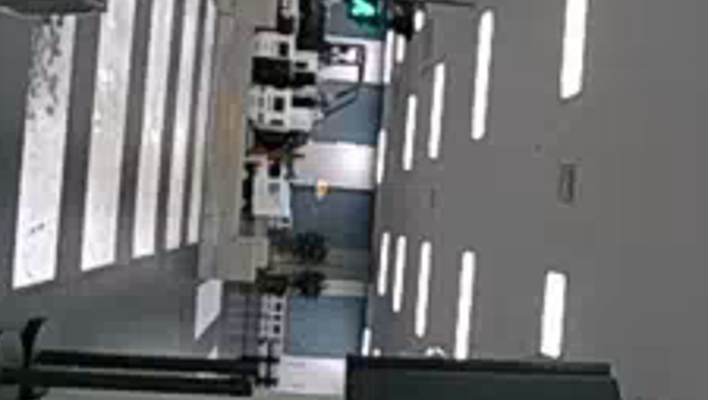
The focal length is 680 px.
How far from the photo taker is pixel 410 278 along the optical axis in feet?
25.564

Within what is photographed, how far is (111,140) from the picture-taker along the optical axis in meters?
3.245

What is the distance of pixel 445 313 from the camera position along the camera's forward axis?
6.514 metres

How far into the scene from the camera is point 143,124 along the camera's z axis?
376.0 centimetres

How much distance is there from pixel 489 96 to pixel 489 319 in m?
1.956

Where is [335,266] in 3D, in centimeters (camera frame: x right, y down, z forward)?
(-25.9, 90.0, 923.5)

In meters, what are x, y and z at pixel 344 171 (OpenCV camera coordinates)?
(-0.131, -0.380, 9.254)

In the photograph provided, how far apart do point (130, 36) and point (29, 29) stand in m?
1.169

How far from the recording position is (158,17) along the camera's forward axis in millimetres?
3941

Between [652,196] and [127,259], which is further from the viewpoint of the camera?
[127,259]

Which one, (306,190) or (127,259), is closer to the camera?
(127,259)

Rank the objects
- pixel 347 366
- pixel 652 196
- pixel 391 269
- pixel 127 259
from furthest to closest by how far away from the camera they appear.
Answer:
pixel 391 269 > pixel 127 259 > pixel 652 196 > pixel 347 366

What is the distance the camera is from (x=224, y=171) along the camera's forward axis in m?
6.033

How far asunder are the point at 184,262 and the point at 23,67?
3018mm

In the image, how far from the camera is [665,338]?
2.969 meters

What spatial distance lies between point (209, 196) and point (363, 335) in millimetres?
4037

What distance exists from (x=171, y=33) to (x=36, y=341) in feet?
7.682

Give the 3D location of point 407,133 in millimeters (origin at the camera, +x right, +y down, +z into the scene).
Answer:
(655, -812, 8429)

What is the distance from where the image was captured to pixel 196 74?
516.3 centimetres

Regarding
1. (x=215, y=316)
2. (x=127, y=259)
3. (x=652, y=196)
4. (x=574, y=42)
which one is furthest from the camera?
(x=215, y=316)

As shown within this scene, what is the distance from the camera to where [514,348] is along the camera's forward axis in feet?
15.705

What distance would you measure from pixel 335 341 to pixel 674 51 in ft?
22.527

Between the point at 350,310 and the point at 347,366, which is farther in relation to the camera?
the point at 350,310
